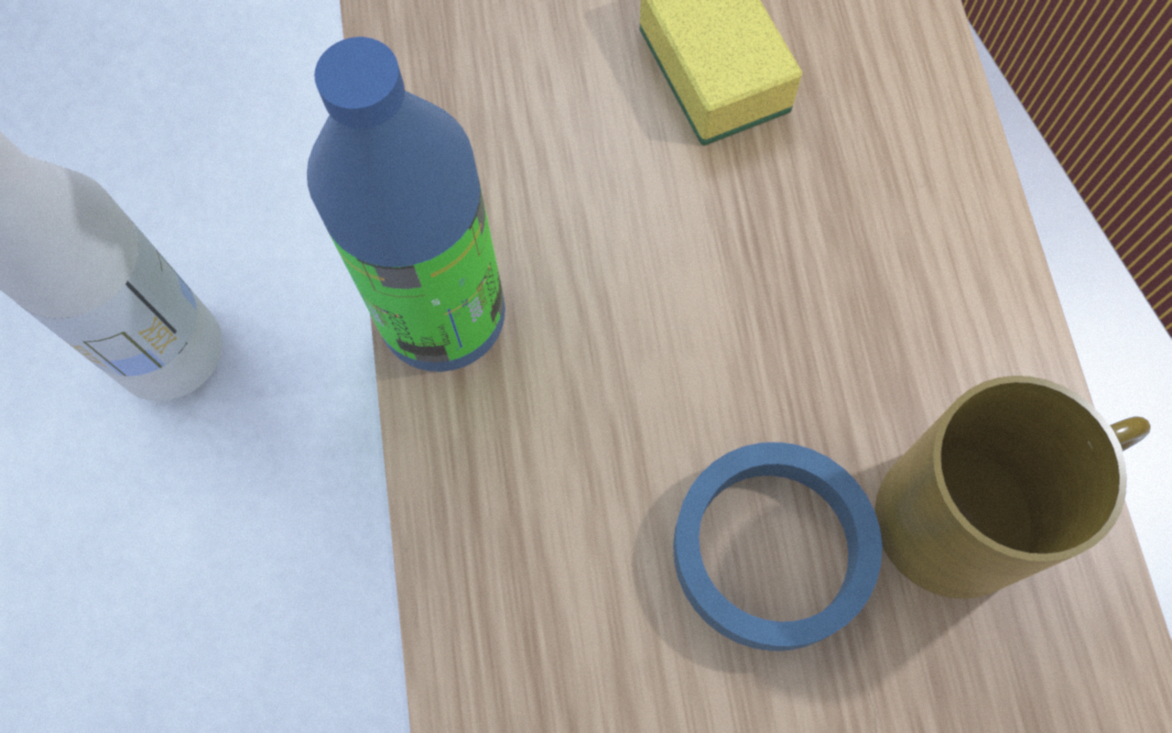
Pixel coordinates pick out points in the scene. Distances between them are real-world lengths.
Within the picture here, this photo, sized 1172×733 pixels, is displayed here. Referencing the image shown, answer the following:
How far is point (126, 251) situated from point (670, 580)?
0.294m

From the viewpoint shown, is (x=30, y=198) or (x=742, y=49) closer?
(x=30, y=198)

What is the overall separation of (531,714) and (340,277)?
25.4 centimetres

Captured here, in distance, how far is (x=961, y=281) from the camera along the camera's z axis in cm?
59.9

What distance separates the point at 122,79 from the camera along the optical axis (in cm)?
65.4

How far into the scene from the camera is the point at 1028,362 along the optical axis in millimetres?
583

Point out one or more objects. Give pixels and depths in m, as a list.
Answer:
- bottle (405, 210): 0.433 m

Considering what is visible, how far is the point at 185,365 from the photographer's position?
562mm

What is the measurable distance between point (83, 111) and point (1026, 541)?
0.573 m

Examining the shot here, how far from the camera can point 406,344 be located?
21.75 inches

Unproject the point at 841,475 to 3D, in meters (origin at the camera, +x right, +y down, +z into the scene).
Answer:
(0.125, 0.053, 0.539)

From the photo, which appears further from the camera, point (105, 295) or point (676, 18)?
point (676, 18)

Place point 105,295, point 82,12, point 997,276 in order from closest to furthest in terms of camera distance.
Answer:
point 105,295
point 997,276
point 82,12

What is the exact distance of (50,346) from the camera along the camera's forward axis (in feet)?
1.958

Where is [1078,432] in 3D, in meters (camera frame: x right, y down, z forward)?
(0.214, 0.029, 0.481)

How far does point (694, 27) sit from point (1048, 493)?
30.8 centimetres

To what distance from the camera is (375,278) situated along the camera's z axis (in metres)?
0.478

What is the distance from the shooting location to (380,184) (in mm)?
423
